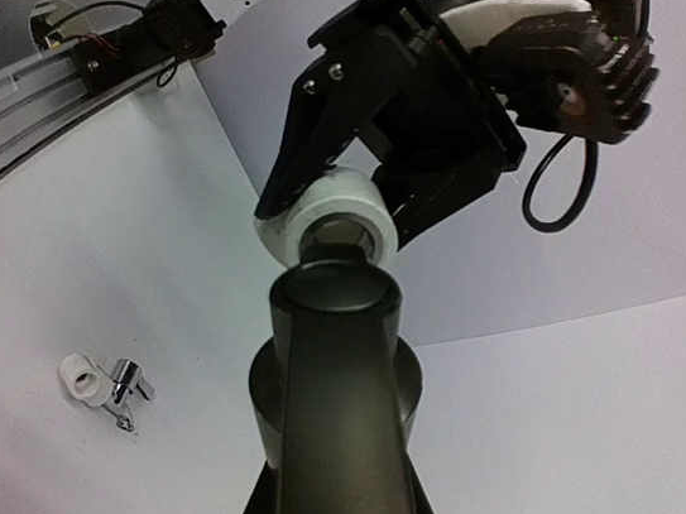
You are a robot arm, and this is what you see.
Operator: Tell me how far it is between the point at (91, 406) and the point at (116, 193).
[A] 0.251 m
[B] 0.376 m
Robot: A
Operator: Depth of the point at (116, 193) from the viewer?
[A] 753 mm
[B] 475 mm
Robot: B
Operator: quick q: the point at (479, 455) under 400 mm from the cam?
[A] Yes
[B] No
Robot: B
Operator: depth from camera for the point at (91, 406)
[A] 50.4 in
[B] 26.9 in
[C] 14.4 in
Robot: C
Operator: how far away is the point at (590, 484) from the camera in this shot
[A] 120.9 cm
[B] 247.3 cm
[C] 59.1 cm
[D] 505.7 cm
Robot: C
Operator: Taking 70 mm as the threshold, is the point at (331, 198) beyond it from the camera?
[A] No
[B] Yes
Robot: B
